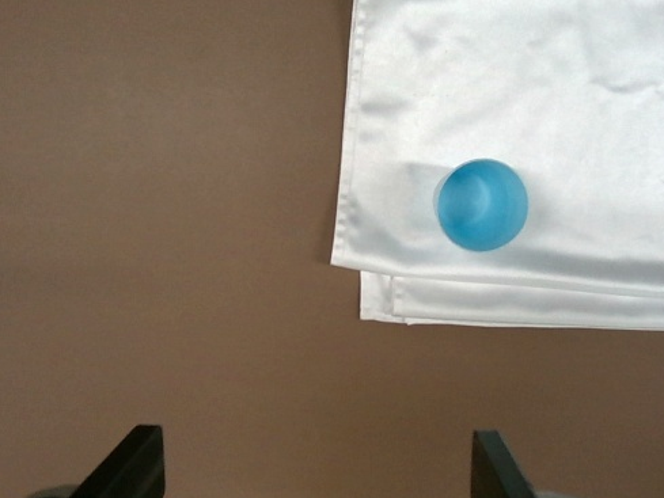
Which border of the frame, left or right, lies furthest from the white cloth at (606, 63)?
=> Left.
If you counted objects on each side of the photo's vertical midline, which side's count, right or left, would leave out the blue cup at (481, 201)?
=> Left.
